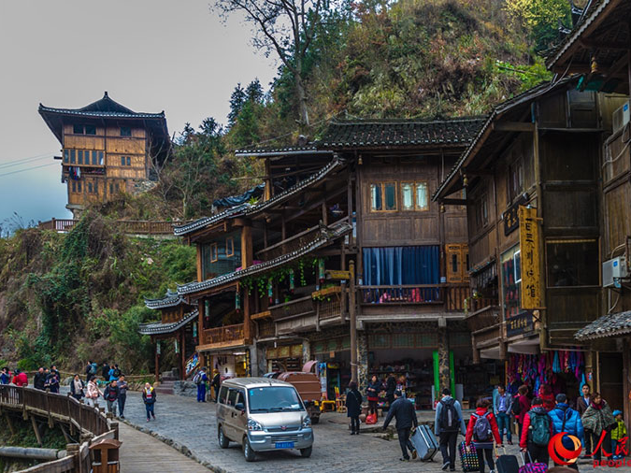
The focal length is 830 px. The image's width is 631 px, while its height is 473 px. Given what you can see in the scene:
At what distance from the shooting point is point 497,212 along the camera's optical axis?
79.2ft

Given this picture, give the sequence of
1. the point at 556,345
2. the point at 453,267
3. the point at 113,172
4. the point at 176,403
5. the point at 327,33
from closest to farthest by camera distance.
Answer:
the point at 556,345
the point at 453,267
the point at 176,403
the point at 327,33
the point at 113,172

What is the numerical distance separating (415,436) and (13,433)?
25.4m

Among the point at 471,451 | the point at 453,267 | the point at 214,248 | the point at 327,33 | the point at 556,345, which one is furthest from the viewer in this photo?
the point at 327,33

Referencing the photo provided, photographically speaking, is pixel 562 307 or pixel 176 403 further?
pixel 176 403

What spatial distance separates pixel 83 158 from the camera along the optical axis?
71139 millimetres

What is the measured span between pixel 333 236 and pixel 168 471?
13211 millimetres

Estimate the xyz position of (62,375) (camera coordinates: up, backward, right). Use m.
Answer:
(-8.64, -50.80, -15.76)

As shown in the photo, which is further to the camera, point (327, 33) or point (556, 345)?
point (327, 33)

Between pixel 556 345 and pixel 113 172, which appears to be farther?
pixel 113 172

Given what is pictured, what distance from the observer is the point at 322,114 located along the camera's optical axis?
52.9 m

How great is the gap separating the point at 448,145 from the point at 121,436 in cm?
1539

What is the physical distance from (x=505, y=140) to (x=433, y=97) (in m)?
25.0

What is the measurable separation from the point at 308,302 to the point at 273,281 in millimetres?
4236

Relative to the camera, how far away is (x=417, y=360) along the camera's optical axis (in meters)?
31.6

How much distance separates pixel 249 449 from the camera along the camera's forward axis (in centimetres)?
1939

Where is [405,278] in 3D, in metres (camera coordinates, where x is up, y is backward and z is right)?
(-1.55, -30.89, 3.34)

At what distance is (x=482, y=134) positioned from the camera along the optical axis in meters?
21.2

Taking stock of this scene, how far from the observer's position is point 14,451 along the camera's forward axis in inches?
1200

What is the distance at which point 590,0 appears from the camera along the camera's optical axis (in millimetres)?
16886

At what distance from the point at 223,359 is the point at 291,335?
9.53 metres

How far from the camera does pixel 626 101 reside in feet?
61.9

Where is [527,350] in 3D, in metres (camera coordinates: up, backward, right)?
(-2.98, -21.89, 5.56)
